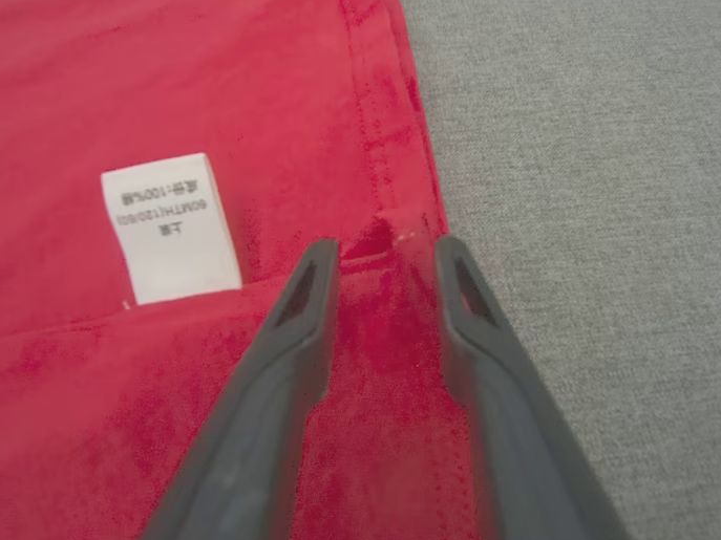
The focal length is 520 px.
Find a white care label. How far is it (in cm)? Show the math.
Pixel: (163, 201)
Edge pixels: (152, 162), (188, 296)
Span in pixels = sqrt((188 - 152)^2 + (296 - 162)^2) = 139 px
Real span: about 3.5 cm
Depth = focal length * real span / span in pixels = 520 * 3.5 / 139 = 13.1 cm
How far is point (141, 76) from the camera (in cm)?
19.4
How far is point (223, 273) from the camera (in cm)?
13.6
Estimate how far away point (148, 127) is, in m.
0.18
